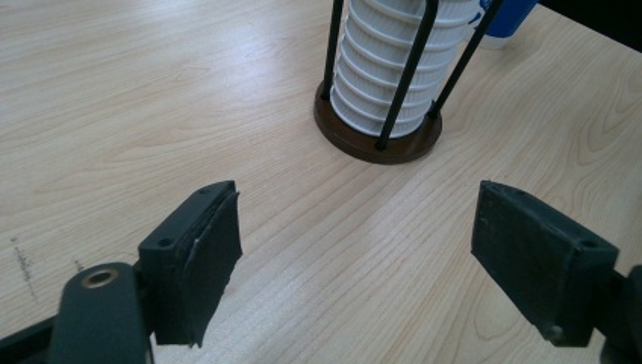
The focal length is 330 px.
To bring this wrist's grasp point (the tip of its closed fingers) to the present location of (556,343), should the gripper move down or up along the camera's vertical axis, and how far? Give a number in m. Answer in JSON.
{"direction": "down", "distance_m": 0.028}

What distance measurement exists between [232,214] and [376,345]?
0.126 metres

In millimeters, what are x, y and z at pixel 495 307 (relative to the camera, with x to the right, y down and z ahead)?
(104, 75, 195)

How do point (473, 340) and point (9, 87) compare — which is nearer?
point (473, 340)

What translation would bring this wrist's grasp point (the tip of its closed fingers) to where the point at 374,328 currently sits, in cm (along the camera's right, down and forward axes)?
(1.9, 7.2, 6.5)

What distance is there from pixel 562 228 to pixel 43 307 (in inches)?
8.53

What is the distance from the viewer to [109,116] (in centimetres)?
23.9

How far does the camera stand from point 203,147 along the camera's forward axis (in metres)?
0.234

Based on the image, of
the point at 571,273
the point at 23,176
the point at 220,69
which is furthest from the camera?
the point at 220,69

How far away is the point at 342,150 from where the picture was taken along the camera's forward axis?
9.85 inches

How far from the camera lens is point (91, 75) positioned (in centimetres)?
26.1

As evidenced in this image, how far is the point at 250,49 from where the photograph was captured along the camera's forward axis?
1.024 ft

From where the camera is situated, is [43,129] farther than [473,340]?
Yes

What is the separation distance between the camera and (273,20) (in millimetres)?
348

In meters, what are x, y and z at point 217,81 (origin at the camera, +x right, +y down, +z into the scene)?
(-0.089, -0.086, 0.278)

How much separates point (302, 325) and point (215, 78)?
21.2 centimetres

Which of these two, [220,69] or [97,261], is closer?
[97,261]

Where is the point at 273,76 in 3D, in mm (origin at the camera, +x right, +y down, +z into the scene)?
(-43, -94, 293)

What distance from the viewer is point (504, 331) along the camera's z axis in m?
0.187

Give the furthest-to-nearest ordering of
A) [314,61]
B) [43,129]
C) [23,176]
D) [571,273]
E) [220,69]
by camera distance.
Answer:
1. [314,61]
2. [220,69]
3. [43,129]
4. [23,176]
5. [571,273]

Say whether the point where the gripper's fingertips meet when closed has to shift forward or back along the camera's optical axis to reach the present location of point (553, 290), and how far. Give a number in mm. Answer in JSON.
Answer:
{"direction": "back", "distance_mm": 44}

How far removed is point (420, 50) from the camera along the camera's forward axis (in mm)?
178

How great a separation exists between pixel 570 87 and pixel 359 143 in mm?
281

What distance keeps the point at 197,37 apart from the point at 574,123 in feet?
1.229

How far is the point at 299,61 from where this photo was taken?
12.26 inches

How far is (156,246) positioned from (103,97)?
240 millimetres

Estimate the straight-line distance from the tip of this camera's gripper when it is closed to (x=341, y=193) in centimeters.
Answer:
11.5
